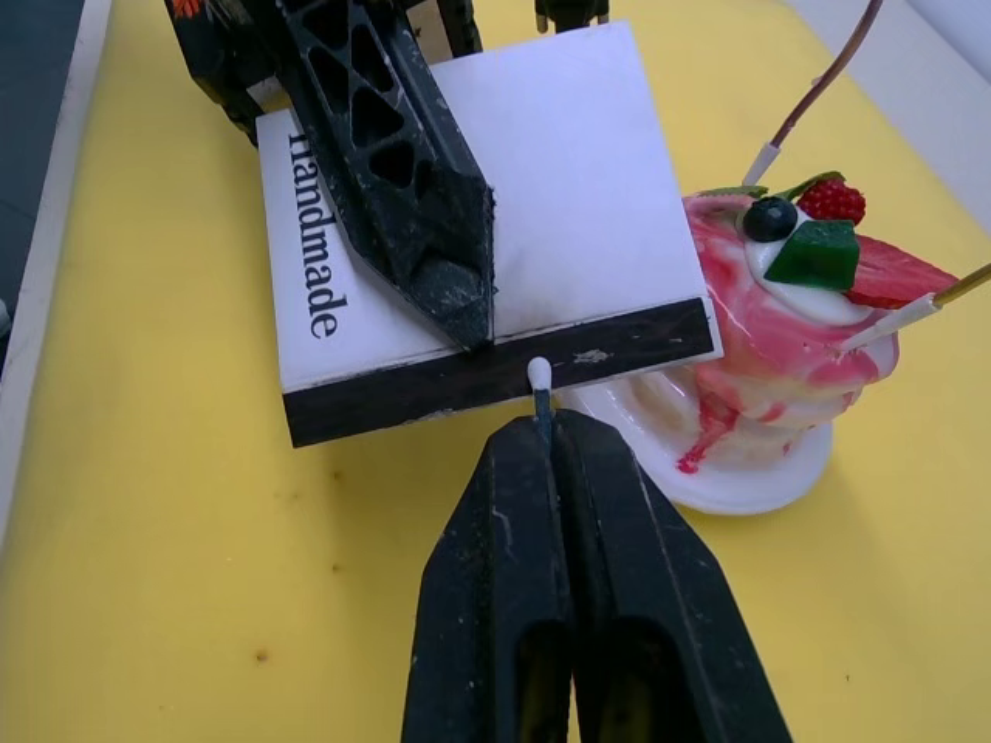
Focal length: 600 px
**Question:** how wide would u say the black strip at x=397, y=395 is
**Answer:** That'd be about 1.0 centimeters.

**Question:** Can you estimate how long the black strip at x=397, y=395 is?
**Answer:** Probably 8.2 centimeters.

